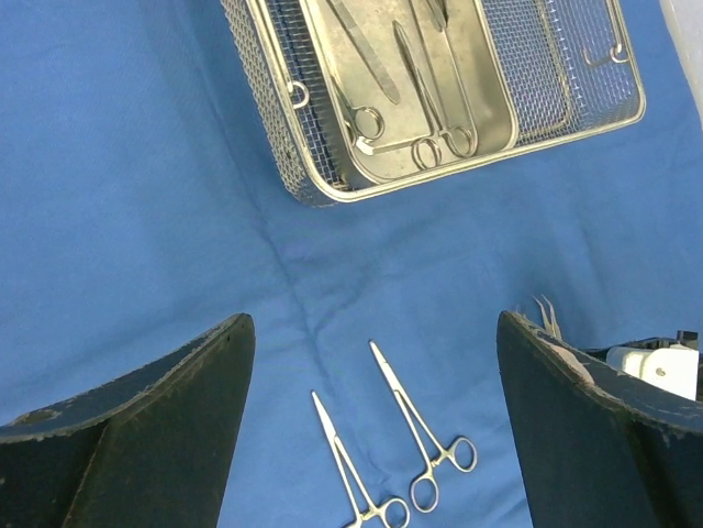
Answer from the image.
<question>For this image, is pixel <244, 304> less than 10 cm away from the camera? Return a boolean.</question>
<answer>false</answer>
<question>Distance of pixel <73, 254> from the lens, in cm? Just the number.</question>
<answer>29.1</answer>
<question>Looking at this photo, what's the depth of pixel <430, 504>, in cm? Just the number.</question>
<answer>36.9</answer>
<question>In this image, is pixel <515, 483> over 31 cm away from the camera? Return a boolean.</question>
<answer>true</answer>
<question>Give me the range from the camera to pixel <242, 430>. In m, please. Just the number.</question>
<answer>0.319</answer>
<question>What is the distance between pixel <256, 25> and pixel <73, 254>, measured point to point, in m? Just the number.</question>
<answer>0.173</answer>
